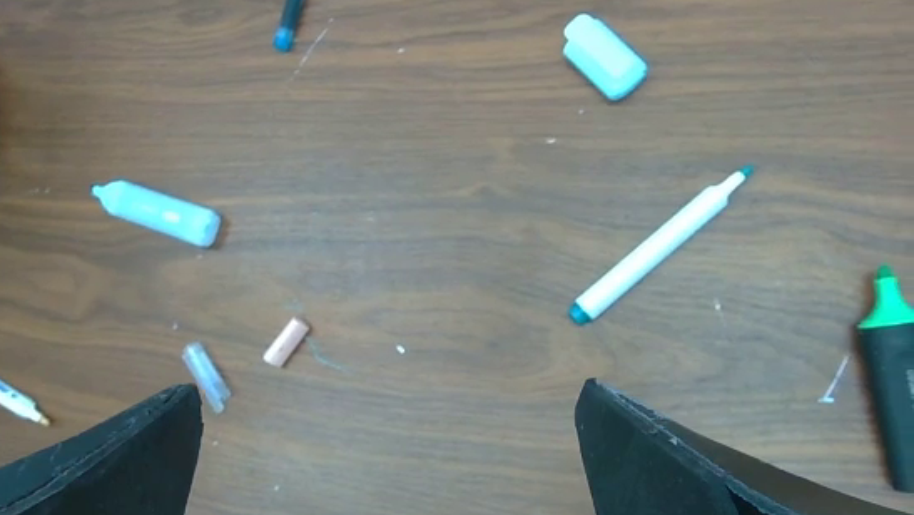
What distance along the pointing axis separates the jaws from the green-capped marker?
9.6 centimetres
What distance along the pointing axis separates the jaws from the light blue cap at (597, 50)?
23.6 centimetres
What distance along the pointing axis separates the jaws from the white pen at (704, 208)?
16.4 centimetres
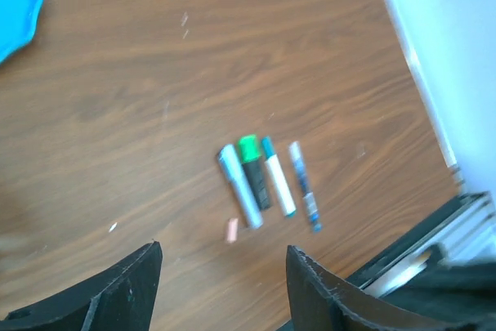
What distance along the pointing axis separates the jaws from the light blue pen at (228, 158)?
24.4 centimetres
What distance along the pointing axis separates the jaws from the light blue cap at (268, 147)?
28.6 centimetres
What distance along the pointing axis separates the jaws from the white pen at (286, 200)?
23.0 centimetres
